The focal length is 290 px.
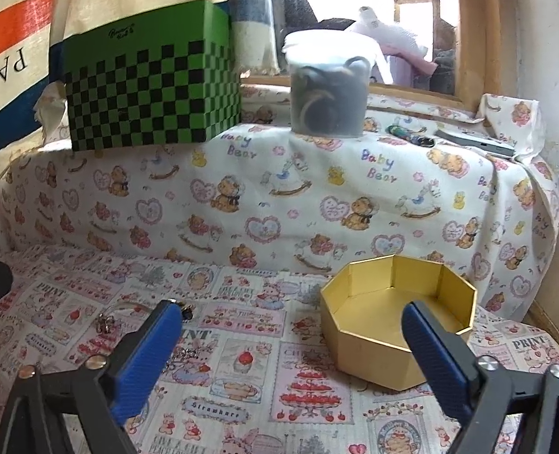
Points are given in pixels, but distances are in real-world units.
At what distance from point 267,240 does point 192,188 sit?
0.309 ft

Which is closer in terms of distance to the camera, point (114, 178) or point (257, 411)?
point (257, 411)

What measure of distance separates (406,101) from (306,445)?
379 millimetres

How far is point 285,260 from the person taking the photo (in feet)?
0.998

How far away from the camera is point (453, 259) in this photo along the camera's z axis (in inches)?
10.83

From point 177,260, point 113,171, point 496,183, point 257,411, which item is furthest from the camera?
point 177,260

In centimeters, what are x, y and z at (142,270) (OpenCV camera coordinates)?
(-15.6, 5.0, 29.3)

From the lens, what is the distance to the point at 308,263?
0.303 m

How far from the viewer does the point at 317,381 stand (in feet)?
0.587

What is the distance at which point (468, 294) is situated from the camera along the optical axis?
0.189 metres

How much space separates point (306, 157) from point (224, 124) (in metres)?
0.100

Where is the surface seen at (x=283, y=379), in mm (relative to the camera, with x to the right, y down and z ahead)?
(2, 108, 181)

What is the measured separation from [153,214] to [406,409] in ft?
0.994

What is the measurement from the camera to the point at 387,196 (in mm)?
255

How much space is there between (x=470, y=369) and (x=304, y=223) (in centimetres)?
22.9

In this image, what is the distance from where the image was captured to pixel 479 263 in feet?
0.855

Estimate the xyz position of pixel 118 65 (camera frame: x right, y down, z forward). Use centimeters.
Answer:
(-15.4, -15.0, 20.4)

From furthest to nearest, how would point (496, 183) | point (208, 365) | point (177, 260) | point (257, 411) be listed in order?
point (177, 260), point (496, 183), point (208, 365), point (257, 411)

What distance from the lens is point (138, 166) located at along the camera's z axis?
0.273 meters

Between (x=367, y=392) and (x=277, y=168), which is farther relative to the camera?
(x=277, y=168)

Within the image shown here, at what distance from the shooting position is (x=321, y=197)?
271 millimetres

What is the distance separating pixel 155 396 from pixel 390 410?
160 mm

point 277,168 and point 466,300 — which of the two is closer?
point 466,300
